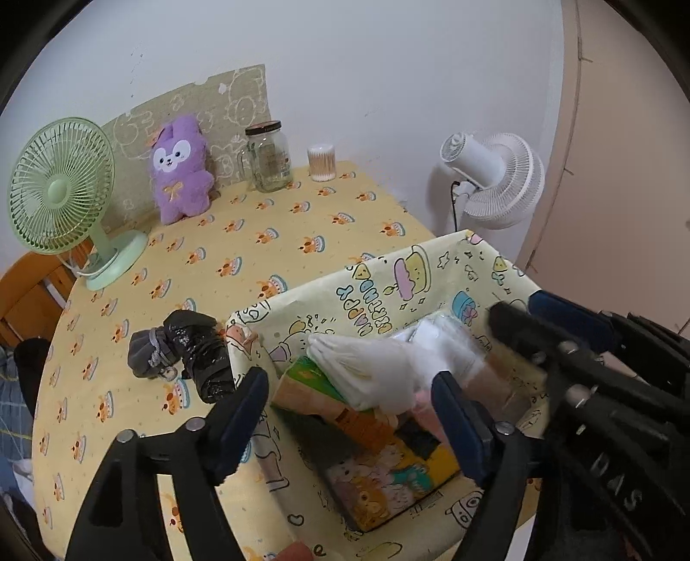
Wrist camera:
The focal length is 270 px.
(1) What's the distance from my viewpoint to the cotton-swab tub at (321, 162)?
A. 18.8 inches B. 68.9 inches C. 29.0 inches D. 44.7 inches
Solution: A
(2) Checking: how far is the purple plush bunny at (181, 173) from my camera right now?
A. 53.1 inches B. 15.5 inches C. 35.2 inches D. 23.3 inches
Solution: B
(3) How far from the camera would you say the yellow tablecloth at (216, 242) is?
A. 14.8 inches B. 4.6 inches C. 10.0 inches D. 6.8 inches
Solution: A
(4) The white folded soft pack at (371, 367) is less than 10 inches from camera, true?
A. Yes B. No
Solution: A
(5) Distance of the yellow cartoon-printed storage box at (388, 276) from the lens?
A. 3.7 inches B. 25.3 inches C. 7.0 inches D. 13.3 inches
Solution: C
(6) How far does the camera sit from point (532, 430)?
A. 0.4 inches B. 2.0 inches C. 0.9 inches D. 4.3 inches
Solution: D
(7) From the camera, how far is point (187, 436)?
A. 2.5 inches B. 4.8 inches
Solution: A
